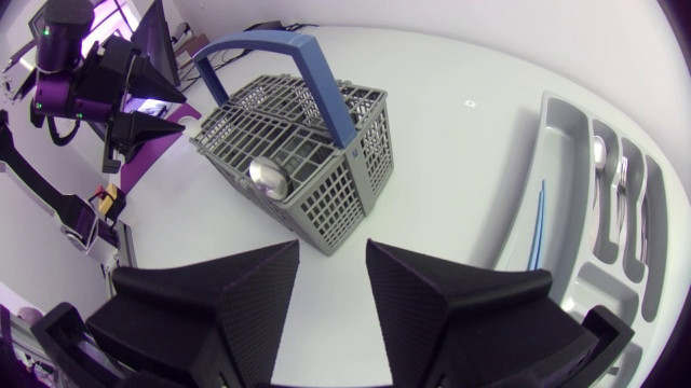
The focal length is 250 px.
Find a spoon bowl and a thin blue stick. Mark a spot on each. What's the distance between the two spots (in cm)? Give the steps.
Spoon bowl: at (266, 177), depth ≈ 16.9 cm
Thin blue stick: at (539, 220), depth ≈ 20.8 cm
Difference across the image ≈ 28.7 cm
Depth difference = 20.8 - 16.9 = 3.9 cm
Total distance = sqrt(difference across the image^2 + depth difference^2) = sqrt(28.7^2 + 3.9^2) = 29.0 cm
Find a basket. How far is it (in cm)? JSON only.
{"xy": [297, 151], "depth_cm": 20.6}
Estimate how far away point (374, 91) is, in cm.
22.8
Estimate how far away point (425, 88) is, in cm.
40.4
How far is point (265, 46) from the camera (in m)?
0.150
